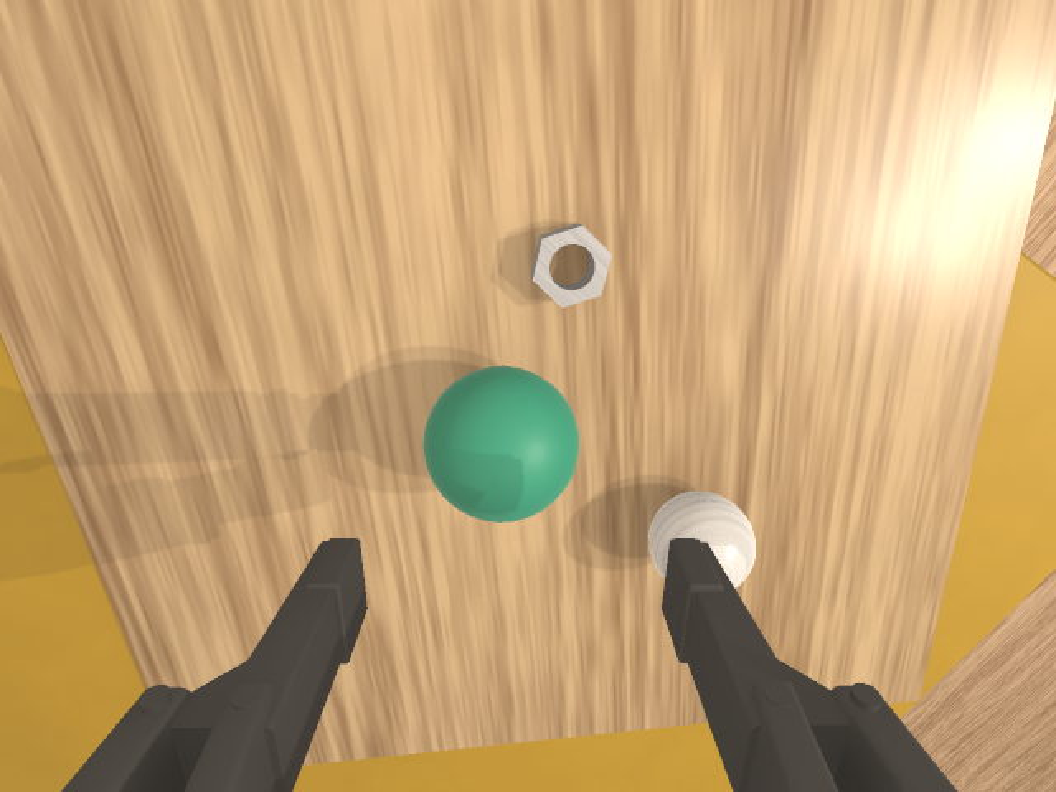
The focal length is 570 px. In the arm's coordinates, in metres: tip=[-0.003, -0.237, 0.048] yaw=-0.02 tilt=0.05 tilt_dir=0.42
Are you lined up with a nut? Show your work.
Nut: at (591, 276)
Where the gripper would land: (510, 488)
Gap right in the picture ≈ 0.031 m
Gap up in the picture ≈ 0.062 m
Picture right, in the arm's axes = (cos(yaw), sin(yaw)) = (cos(-0.02), sin(-0.02)) = (1.000, -0.020)
Picture up, in the arm's axes = (-sin(yaw), cos(yaw)) = (0.020, 1.000)
Move = gap right × picture right + gap up × picture up = 0.031 × (1.000, -0.020) + 0.062 × (0.020, 1.000) = (0.032, 0.061) m
New position = tip + move = (-0.003, -0.237) + (0.032, 0.061) = (0.029, -0.176) m
Distance to move = √(0.032² + 0.061²) = 0.069 m
Lined up (within 0.02 m)? 0.069 ≥ 0.02, so no
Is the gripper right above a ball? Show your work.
Ball: at (500, 444)
Where the gripper would land: (510, 488)
Gap right in the picture ≈ -0.002 m
Gap up in the picture ≈ 0.015 m
Picture right, in the arm's axes = (cos(yaw), sin(yaw)) = (cos(-0.02), sin(-0.02)) = (1.000, -0.020)
Picture up, in the arm's axes = (-sin(yaw), cos(yaw)) = (0.020, 1.000)
Move = gap right × picture right + gap up × picture up = -0.002 × (1.000, -0.020) + 0.015 × (0.020, 1.000) = (-0.002, 0.015) m
New position = tip + move = (-0.003, -0.237) + (-0.002, 0.015) = (-0.005, -0.222) m
Distance to move = √((-0.002)² + 0.015²) = 0.015 m
Lined up (within 0.02 m)? 0.015 < 0.02, so yes
